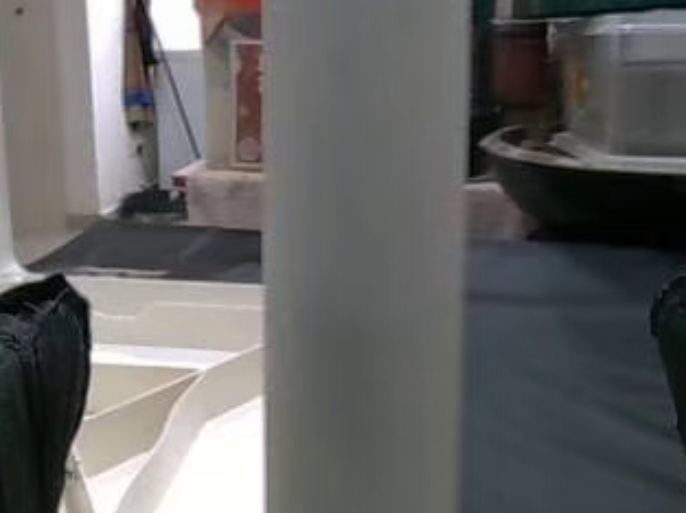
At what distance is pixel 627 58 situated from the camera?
2.969ft

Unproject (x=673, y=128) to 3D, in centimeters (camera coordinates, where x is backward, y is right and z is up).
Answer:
(-92.4, 34.1, 13.3)

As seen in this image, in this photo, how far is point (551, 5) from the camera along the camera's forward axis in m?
0.962

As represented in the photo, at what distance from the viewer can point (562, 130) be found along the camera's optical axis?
1.180 m

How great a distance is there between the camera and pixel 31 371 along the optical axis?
0.085m

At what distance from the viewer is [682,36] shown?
0.894 meters

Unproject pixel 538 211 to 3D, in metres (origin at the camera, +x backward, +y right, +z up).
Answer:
(-1.057, 0.229, 0.054)

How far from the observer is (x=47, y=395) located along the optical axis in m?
0.089

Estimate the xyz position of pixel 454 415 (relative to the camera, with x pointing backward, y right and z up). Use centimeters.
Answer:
(-10.7, 1.3, -1.9)

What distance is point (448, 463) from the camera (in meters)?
0.104

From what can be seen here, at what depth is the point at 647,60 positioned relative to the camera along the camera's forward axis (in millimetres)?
904

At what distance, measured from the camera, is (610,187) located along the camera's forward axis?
962 millimetres
